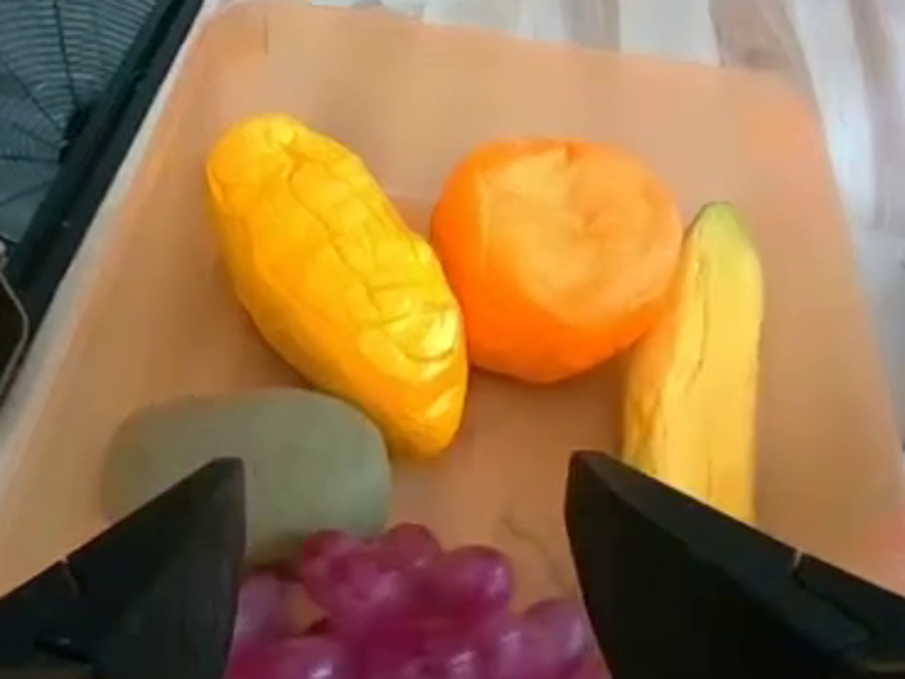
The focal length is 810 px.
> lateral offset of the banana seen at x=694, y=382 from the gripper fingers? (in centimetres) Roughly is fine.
Roughly 8 cm to the right for the banana seen at x=694, y=382.
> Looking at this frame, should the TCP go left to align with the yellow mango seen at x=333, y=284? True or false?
true
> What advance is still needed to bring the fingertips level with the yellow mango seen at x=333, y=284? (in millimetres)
109 mm or so.
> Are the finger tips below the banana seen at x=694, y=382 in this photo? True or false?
True.
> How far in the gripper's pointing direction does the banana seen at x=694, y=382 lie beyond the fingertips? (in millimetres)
The banana seen at x=694, y=382 is 103 mm ahead.
